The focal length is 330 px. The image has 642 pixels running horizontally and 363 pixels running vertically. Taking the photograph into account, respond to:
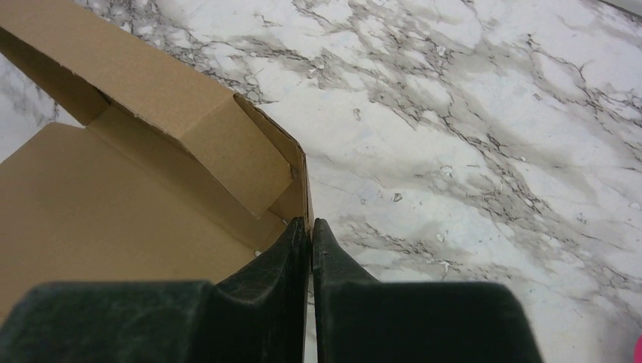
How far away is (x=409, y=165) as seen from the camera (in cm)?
25.4

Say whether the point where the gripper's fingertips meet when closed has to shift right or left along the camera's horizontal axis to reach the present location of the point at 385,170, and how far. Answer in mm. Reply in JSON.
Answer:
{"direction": "right", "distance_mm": 54}

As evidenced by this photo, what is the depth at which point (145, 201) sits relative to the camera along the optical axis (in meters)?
0.253

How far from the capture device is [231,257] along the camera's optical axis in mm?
231

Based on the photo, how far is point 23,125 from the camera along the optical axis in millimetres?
288

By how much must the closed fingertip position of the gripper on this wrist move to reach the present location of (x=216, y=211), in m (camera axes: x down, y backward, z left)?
(0.002, -0.096, 0.074)

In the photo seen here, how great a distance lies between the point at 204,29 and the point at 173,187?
169 millimetres

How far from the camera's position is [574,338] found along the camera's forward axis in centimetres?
20.2

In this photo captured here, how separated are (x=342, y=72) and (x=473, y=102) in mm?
115

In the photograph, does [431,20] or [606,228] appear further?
[431,20]

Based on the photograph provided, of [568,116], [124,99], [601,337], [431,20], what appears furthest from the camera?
[431,20]

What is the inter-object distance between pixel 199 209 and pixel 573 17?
14.80 inches

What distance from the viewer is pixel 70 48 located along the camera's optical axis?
13.7cm

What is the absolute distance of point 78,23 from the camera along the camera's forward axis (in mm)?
146

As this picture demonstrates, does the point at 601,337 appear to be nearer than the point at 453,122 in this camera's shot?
Yes

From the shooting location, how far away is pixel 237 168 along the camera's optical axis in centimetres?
12.5

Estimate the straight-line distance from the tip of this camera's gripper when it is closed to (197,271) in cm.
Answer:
12.3

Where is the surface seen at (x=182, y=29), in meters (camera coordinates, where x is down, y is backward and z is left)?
(-0.153, -0.323, 0.139)

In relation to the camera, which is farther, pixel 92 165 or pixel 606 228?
pixel 92 165

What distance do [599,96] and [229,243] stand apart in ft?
1.053

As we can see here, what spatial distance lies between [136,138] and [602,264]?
0.363 metres

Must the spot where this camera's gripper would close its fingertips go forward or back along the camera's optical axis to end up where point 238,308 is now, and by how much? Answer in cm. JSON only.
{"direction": "back", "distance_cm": 10.7}

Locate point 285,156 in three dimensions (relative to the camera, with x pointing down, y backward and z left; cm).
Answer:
(-1.1, -13.6, 1.6)

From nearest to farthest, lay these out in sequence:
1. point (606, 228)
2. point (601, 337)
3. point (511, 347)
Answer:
1. point (511, 347)
2. point (601, 337)
3. point (606, 228)

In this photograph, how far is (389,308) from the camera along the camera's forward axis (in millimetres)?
32

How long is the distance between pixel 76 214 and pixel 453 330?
0.987ft

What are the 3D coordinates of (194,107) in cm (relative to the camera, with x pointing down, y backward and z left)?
(-2.7, -11.8, 4.6)
